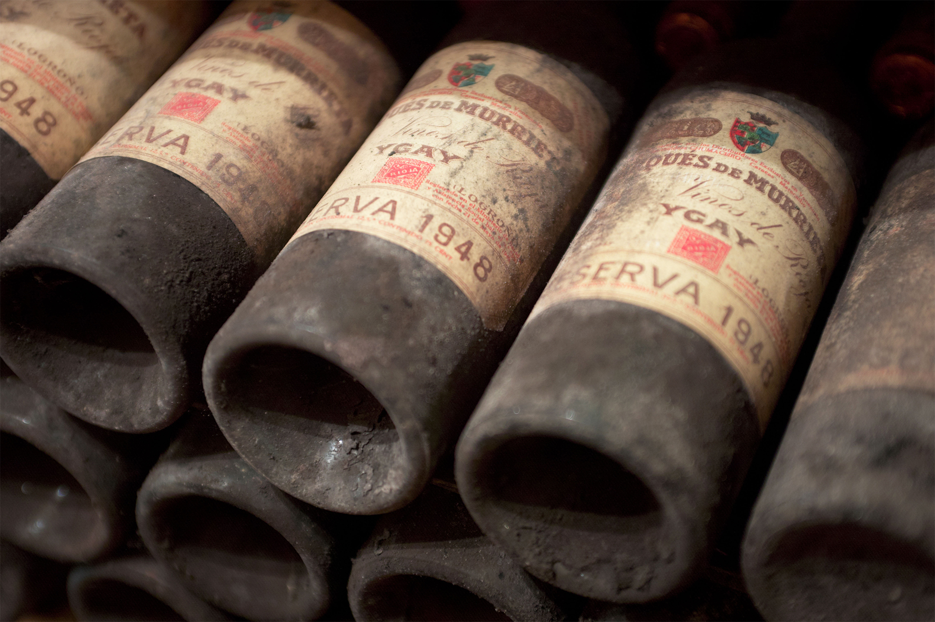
Of the spot at pixel (238, 134) and the wine label at (718, 231), the one farther from the camera is the spot at pixel (238, 134).
The distance between the lens and the dusty wine bottle at (670, 328) is 25 centimeters.
From the viewpoint of this photo, the spot at pixel (457, 367) is 27 centimeters away.
The image puts the spot at pixel (161, 255) at a depth of 29 centimeters.
